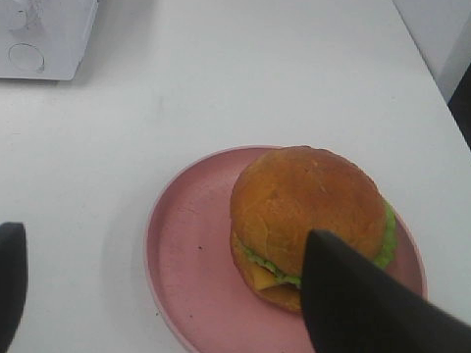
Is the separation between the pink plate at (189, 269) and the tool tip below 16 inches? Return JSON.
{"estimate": true}
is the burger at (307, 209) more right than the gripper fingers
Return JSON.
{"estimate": true}
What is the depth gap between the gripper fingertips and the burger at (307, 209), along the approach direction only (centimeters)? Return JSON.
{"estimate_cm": 16.2}
